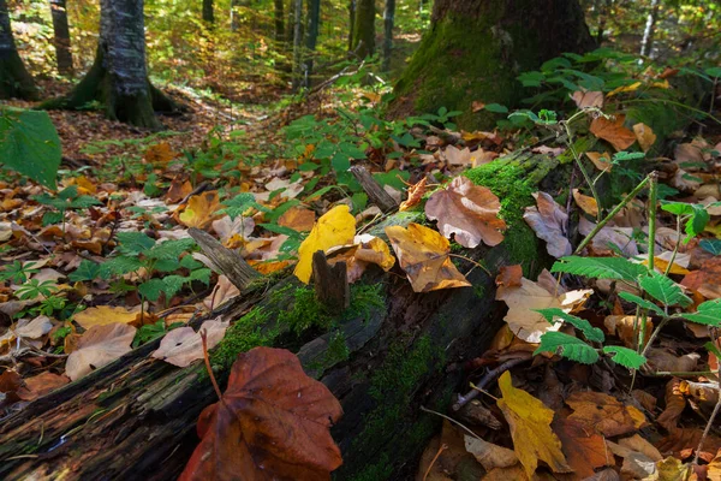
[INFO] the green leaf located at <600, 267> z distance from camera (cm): 43.1
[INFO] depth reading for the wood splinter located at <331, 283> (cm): 39.5
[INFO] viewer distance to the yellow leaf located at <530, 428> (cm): 41.6
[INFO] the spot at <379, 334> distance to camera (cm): 42.0
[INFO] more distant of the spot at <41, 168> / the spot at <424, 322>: spot at <41, 168>
